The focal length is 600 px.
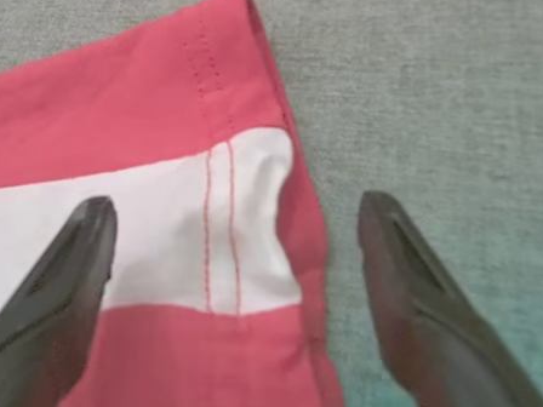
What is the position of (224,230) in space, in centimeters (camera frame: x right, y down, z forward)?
(-0.9, 0.5, 11.4)

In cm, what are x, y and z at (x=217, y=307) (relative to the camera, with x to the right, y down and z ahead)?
(-1.0, 1.9, 10.8)

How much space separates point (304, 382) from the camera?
0.332ft

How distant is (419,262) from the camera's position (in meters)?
0.087

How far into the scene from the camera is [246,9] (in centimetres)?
14.1

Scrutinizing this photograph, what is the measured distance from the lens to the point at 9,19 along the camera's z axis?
17.4cm

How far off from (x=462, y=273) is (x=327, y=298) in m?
0.025

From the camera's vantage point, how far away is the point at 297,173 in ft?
0.401

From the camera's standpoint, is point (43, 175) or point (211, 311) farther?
point (43, 175)

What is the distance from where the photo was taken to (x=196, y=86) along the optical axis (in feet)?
0.441

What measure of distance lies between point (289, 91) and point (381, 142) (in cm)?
2.6

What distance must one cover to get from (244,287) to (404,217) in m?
0.032

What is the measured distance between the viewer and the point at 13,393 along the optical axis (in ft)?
0.231

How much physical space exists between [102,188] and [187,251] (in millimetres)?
27

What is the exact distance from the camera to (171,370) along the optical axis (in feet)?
0.345

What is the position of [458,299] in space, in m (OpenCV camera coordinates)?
(0.024, 0.013, 0.081)

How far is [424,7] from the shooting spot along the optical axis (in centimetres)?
14.6

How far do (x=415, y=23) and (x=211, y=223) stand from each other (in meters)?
0.072

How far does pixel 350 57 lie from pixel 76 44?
0.077m
